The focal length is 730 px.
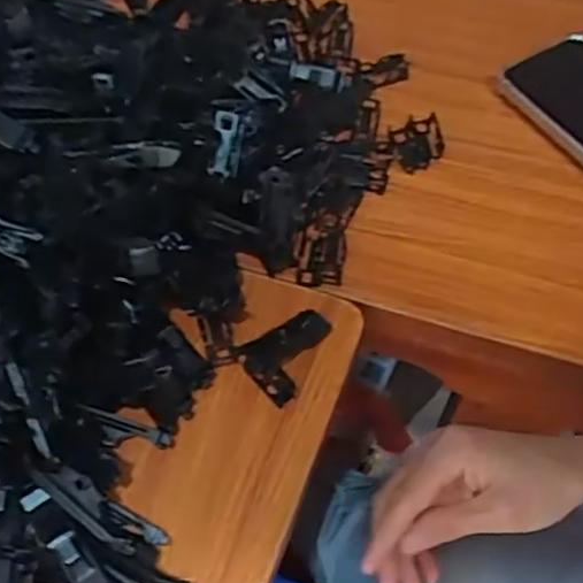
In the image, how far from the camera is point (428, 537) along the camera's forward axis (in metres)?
0.366

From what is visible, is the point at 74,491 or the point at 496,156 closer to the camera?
the point at 74,491

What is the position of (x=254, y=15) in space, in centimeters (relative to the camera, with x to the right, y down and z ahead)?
(-3.0, -20.9, 60.6)

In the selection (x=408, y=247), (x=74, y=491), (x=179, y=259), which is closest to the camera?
(x=74, y=491)

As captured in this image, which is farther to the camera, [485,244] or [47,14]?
[47,14]

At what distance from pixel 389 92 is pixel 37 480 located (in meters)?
0.381

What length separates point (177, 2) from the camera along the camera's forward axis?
0.629 m

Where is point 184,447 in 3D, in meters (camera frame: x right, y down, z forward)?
(-0.063, 0.092, 0.419)

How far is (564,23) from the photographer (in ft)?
2.036

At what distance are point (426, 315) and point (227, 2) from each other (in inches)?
12.85

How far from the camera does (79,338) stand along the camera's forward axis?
397 mm

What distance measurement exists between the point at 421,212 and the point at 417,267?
4.5 cm

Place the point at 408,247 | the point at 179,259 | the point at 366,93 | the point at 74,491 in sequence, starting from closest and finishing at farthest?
the point at 74,491 → the point at 179,259 → the point at 408,247 → the point at 366,93

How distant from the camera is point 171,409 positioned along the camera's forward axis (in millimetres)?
427

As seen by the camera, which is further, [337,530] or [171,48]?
[337,530]

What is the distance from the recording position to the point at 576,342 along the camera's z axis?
1.504 ft

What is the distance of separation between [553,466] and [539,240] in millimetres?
186

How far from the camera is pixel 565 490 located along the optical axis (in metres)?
0.367

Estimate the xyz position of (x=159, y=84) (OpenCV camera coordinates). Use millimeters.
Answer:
(-88, -133, 503)

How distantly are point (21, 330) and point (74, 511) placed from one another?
0.326 ft

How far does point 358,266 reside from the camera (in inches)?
19.46

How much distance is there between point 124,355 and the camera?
0.407 metres

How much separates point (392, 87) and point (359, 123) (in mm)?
47
